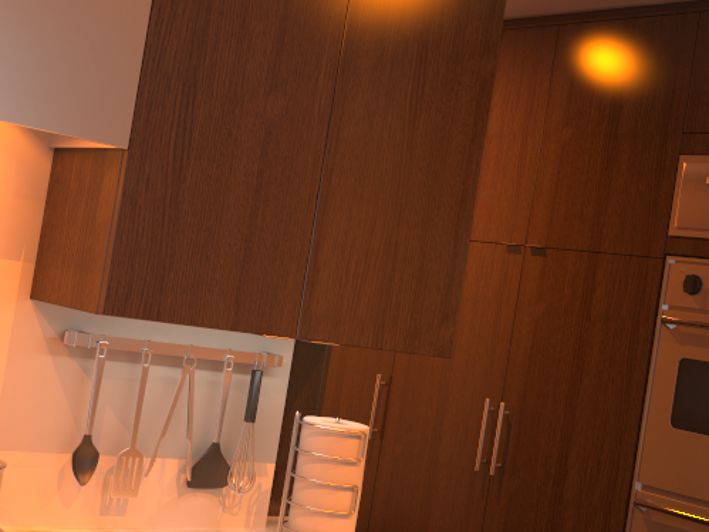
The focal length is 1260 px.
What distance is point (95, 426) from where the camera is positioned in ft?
8.63

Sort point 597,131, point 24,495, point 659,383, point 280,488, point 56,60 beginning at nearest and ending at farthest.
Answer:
point 56,60 < point 24,495 < point 280,488 < point 659,383 < point 597,131

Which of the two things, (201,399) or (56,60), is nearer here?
(56,60)

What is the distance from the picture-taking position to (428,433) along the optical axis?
15.4 feet

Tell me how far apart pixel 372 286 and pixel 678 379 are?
1.56 meters

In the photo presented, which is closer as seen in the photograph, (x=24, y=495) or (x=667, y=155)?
(x=24, y=495)

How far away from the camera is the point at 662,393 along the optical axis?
3901 millimetres

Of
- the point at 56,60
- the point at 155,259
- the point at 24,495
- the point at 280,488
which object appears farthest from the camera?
the point at 280,488

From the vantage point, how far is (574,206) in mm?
4289

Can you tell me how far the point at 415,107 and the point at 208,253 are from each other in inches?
23.6

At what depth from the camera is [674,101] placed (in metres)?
4.03

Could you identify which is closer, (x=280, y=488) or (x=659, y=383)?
(x=280, y=488)

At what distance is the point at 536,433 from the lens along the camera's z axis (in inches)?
169

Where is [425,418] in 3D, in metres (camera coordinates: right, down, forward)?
(0.27, 0.57, 4.71)

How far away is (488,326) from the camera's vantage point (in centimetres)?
453

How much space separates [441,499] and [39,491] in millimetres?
2278

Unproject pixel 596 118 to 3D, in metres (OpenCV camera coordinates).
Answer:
(0.82, -0.50, 4.27)

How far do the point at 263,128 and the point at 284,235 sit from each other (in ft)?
0.71

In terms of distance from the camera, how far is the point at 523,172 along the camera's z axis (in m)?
4.49

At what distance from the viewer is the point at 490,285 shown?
4543mm

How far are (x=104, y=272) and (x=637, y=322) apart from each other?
7.24 ft

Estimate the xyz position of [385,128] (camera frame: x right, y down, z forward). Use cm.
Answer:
(7, -29, 266)

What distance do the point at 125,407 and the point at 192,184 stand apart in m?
0.57
